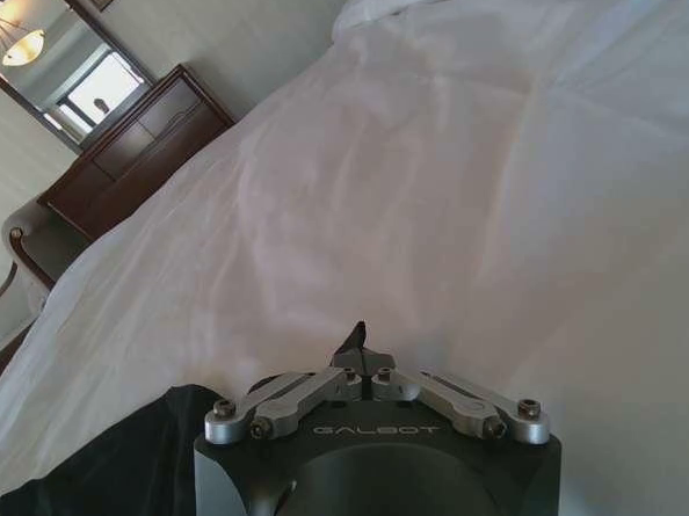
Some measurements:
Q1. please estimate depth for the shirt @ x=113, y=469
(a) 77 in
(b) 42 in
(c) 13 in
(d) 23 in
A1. c

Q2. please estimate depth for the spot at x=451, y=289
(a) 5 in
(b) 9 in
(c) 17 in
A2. b

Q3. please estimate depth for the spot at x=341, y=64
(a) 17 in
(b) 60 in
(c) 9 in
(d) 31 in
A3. d

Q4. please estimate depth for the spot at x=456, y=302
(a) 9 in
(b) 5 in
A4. a

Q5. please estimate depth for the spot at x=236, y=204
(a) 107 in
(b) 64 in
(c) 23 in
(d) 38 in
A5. c

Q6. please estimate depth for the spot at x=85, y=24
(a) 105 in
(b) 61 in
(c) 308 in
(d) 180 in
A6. a

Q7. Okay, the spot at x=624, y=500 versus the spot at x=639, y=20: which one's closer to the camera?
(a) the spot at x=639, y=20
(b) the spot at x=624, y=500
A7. b

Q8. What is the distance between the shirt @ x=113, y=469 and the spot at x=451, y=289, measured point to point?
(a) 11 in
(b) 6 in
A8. a

